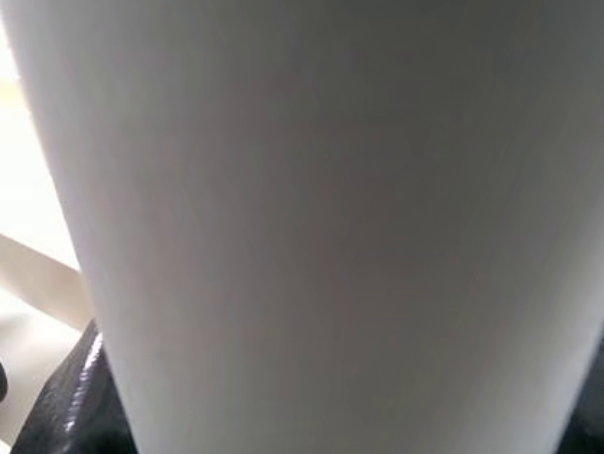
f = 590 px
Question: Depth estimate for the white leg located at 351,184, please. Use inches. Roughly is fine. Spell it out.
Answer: Two inches.

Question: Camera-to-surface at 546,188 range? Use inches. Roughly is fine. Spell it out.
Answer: Two inches.

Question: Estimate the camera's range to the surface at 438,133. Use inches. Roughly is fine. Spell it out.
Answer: Two inches.

